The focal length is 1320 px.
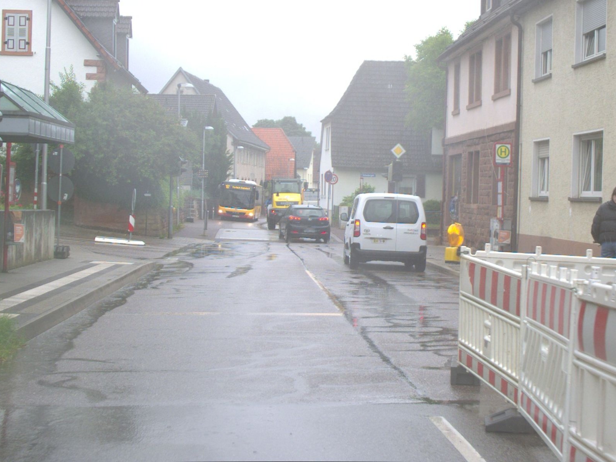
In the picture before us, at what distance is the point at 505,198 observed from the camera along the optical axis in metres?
37.9

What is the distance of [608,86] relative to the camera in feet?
87.9

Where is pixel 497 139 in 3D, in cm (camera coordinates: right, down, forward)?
(559, -269, 3915)

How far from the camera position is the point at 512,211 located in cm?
3423

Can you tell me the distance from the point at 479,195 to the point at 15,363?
100 feet

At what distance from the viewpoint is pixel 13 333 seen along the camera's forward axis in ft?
44.2

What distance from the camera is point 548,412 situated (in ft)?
26.3

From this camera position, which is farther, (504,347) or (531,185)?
(531,185)

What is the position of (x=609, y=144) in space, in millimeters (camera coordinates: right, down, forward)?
(6326, -1808, 27809)

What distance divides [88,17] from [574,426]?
43.3 m

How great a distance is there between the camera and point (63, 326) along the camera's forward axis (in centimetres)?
1585

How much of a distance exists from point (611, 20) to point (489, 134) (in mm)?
12618

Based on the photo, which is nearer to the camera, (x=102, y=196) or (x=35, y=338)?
(x=35, y=338)

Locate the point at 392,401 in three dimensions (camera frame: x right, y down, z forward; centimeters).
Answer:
(65, 130, 1015)

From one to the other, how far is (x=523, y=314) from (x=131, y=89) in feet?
125

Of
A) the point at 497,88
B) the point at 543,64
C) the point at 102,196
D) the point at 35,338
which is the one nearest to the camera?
the point at 35,338

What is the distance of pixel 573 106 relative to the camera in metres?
29.7

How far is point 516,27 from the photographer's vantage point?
3660 cm

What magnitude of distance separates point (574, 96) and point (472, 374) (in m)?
19.8

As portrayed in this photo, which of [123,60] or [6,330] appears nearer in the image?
[6,330]

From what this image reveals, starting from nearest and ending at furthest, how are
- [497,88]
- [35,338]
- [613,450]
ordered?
[613,450], [35,338], [497,88]

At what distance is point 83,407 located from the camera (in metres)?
10.2

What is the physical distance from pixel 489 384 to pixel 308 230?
131 ft
